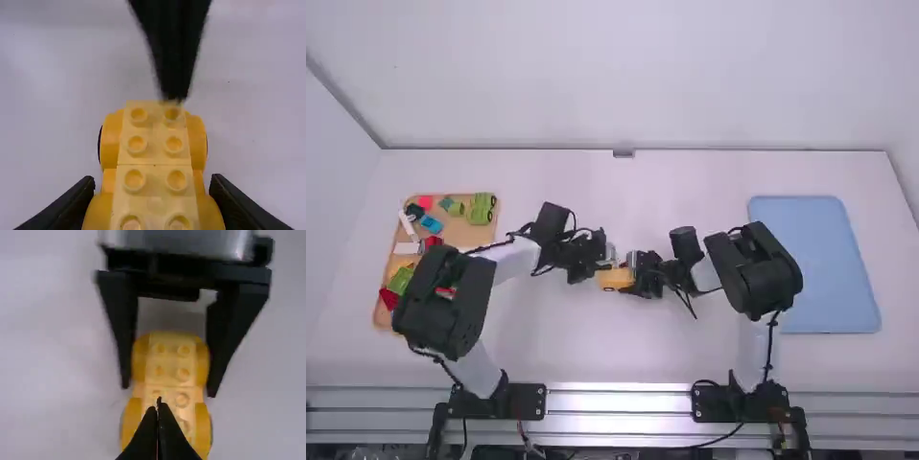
fingertips to the yellow block assembly located at [155, 165]:
24 millimeters.
